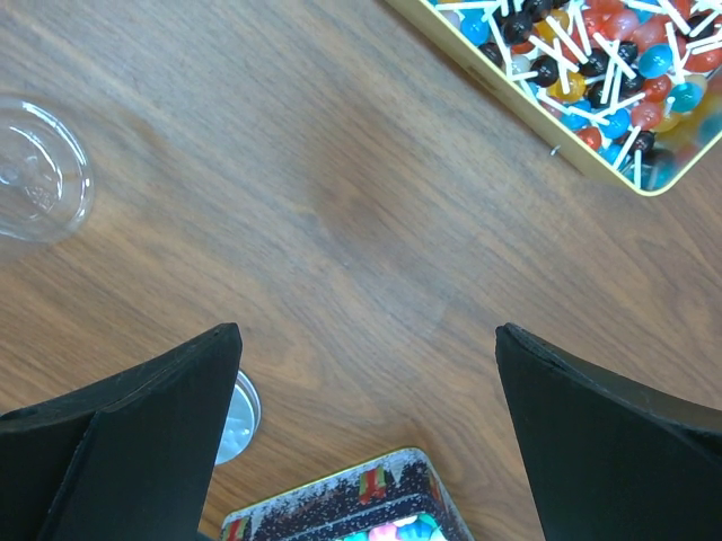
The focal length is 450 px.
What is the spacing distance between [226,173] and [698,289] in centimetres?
29.5

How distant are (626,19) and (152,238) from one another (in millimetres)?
273

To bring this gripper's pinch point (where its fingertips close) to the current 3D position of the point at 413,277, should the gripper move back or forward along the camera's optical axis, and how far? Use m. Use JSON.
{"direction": "forward", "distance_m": 0.122}

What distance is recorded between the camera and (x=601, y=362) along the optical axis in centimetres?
29.2

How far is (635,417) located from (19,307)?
13.31 inches

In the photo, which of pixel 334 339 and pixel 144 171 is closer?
pixel 144 171

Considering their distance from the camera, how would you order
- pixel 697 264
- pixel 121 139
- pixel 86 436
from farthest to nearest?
pixel 697 264 → pixel 121 139 → pixel 86 436

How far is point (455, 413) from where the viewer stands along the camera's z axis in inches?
12.07

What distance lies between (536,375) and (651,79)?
188 millimetres

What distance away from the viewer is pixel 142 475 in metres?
0.088

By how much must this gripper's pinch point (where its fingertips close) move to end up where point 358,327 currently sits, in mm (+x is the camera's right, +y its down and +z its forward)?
(-6, 14, 134)

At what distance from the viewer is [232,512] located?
0.340 m

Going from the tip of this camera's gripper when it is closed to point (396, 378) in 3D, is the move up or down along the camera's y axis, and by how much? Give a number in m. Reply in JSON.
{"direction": "down", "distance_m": 0.049}

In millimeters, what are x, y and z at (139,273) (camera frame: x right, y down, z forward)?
(-142, -3, 271)

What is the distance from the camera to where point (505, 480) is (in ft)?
1.076

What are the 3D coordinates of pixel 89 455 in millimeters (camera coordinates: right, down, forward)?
(-46, 29, 72)

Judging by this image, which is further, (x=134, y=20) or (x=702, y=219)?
(x=702, y=219)

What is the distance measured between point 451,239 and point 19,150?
0.819ft

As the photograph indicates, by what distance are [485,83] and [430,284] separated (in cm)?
11.6

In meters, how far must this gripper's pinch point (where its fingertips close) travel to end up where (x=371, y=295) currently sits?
0.127

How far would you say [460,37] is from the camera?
182mm

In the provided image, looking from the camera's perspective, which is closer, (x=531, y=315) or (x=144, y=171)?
(x=144, y=171)

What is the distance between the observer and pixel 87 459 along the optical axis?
0.235 feet

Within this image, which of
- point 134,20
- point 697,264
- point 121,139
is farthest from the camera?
point 697,264

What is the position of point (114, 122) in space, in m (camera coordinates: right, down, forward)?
(-0.140, -0.085, 0.240)

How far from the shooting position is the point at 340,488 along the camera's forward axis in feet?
1.014

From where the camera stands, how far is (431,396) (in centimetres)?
30.2
